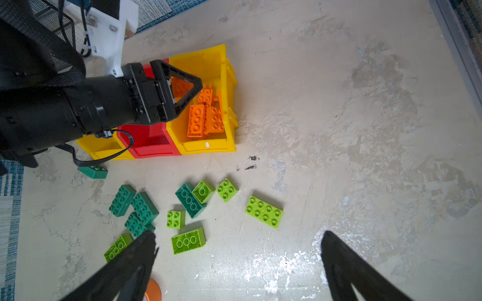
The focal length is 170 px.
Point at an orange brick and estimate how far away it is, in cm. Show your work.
Location: (215, 127)
Edges: (214, 107), (214, 132)
Span in the image = 132 - 107 = 25 px
Real span ~ 4.9 cm
Distance = focal length * real span / span in the image = 170 * 4.9 / 25 = 33.3 cm
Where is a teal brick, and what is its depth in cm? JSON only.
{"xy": [126, 192], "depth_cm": 39.5}
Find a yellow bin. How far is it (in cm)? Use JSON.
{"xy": [206, 63], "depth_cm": 34.4}
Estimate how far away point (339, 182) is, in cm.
29.8
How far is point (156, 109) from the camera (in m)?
0.209
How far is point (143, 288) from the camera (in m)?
0.084
